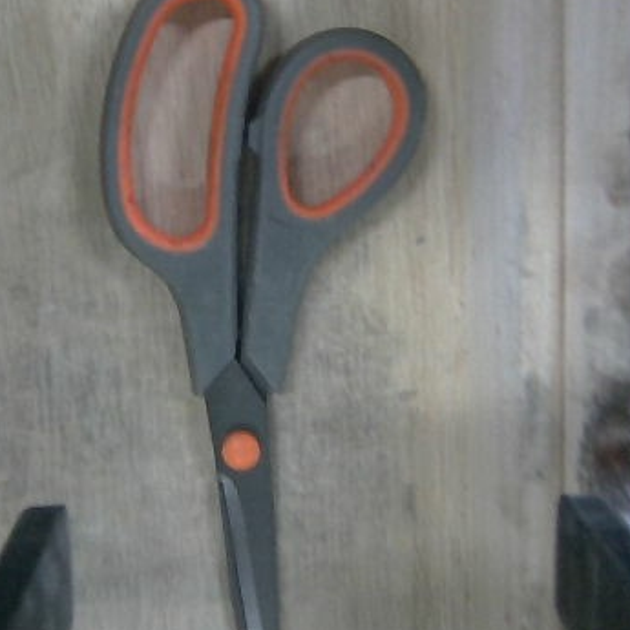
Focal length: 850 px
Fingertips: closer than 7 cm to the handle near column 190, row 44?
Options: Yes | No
No
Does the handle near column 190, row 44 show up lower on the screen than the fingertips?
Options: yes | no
no
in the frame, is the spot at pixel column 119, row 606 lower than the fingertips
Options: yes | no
yes
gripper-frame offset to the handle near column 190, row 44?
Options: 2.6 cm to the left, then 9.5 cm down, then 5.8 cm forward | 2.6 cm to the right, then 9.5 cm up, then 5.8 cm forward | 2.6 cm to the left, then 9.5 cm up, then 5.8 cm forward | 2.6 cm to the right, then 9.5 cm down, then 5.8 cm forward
2.6 cm to the left, then 9.5 cm up, then 5.8 cm forward
